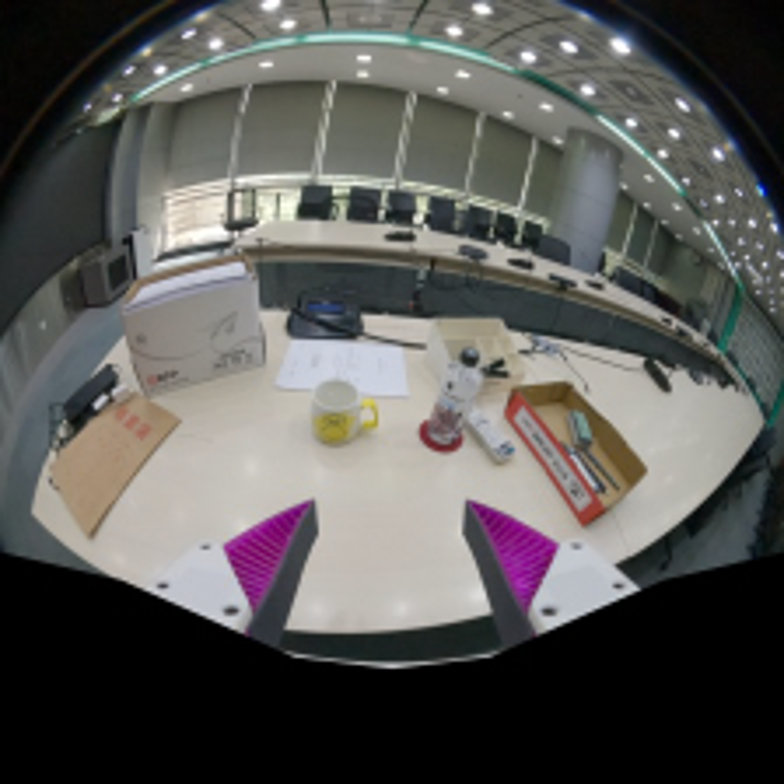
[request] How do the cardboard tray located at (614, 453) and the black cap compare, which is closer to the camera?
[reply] black cap
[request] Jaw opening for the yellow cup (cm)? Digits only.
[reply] 10.5
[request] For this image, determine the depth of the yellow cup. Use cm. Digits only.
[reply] 48.5
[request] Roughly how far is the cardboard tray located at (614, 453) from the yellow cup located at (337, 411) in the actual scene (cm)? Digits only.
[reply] 64.7
